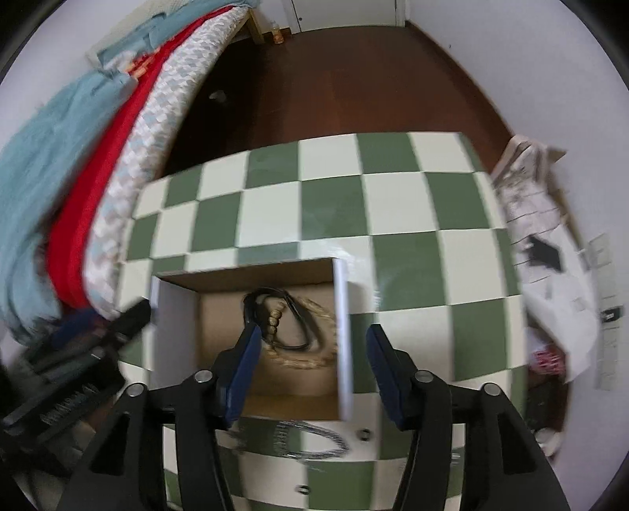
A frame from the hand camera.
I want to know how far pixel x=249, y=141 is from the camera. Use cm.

92.5 cm.

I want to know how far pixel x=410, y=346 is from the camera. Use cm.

21.3 cm.

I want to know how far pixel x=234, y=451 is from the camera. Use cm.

21.0 cm.

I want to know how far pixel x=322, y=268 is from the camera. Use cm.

19.8 cm.

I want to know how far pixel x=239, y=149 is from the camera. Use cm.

92.0 cm.

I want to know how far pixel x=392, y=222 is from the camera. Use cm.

24.9 cm.

